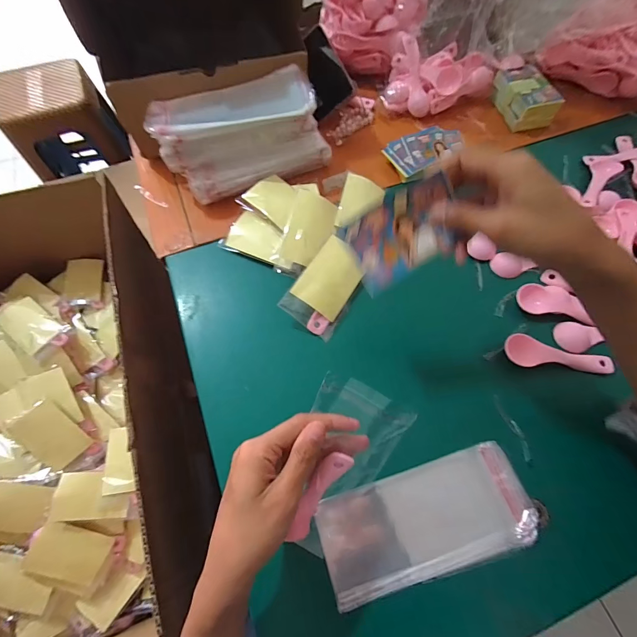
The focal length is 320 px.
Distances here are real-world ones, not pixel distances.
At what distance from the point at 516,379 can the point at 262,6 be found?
2.265 feet

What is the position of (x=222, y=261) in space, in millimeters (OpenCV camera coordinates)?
(-121, -71, 410)

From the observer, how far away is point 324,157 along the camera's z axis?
458 millimetres

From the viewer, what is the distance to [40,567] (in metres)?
0.424

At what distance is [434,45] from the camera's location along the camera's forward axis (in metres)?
0.512

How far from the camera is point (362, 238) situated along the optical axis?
10.72 inches

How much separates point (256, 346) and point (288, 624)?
0.825ft

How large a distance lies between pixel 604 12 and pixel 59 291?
1014mm

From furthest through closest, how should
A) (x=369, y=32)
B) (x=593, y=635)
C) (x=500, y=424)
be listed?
(x=593, y=635), (x=369, y=32), (x=500, y=424)

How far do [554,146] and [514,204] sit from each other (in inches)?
16.82

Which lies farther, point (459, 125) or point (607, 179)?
point (459, 125)

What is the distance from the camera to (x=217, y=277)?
40.3cm

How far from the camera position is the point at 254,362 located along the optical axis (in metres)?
0.356

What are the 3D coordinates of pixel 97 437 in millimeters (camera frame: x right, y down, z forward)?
(-339, 182, 498)

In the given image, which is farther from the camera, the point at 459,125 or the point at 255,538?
the point at 459,125

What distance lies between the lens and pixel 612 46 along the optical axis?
509mm

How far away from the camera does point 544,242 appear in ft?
0.668

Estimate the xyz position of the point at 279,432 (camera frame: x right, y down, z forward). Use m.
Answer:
(-0.027, 0.079, 0.226)

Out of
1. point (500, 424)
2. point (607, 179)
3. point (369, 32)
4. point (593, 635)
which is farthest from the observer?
point (593, 635)

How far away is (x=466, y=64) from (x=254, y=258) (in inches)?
17.48

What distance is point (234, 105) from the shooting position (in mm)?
402

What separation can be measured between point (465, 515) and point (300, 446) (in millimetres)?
192

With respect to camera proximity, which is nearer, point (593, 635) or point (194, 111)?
point (194, 111)
